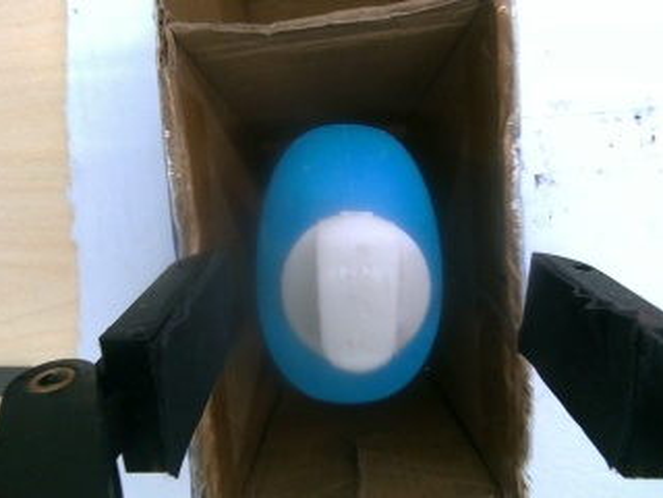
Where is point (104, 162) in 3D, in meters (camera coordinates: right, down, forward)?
(-0.152, -0.058, 0.300)

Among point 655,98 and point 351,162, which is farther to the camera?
point 655,98

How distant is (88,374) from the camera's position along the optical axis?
0.064 metres

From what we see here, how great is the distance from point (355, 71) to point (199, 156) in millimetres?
67

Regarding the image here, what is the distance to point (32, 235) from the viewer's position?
310 millimetres

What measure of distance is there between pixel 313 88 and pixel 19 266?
0.259 meters

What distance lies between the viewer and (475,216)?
0.150 meters

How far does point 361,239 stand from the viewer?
0.092m

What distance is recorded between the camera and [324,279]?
0.092 meters

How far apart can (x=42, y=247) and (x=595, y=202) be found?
0.374 metres

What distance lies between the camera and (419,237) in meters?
0.119

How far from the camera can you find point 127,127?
11.78 inches

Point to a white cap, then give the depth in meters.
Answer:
(357, 291), 0.090 meters

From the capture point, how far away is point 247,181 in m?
0.216

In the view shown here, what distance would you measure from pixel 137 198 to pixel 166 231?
3.0cm

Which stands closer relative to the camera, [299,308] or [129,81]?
[299,308]

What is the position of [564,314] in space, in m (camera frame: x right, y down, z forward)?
(0.044, 0.012, 0.084)

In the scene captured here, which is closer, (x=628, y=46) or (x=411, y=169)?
(x=411, y=169)
